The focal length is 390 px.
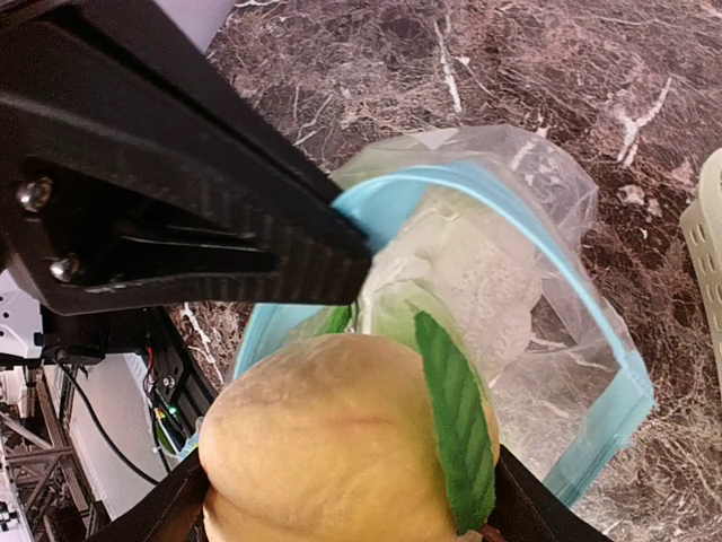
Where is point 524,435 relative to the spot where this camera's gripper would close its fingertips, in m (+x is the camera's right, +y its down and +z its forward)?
(0.102, 0.045, 0.106)

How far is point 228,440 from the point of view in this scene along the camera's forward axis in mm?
68

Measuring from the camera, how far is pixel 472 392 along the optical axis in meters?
0.071

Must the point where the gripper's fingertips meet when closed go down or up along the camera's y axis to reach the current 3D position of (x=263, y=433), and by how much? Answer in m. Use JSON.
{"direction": "up", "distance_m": 0.022}

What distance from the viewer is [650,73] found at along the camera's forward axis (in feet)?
0.539

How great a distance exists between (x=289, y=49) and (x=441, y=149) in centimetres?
20.5

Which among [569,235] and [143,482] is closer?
[569,235]

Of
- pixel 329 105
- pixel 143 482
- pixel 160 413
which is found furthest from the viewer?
pixel 143 482

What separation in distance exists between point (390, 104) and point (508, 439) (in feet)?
0.790

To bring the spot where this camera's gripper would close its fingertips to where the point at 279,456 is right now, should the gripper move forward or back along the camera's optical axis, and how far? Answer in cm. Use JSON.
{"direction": "back", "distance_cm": 2.9}

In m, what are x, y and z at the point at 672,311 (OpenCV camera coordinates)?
(0.174, 0.021, 0.158)

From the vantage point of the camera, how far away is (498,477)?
0.262 ft

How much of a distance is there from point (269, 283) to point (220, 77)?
0.039 metres

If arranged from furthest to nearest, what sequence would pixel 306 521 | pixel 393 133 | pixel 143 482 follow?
pixel 143 482, pixel 393 133, pixel 306 521

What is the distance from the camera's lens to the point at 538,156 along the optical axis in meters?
0.206

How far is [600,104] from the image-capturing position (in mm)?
184

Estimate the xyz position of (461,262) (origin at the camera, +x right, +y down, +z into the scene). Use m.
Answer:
(0.064, -0.005, 0.215)

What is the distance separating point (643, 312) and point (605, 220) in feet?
0.182

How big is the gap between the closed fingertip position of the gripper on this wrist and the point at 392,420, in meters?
0.037

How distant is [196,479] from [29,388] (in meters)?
1.281

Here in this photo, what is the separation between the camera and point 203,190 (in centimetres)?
5.5

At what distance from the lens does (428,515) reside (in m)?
0.061

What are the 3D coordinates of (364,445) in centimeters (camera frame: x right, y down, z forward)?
(0.3, 3.1, 6.4)

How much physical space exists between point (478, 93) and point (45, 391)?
14.393 ft

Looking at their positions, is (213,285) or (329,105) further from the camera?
(329,105)

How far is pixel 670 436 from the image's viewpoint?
15.0 cm
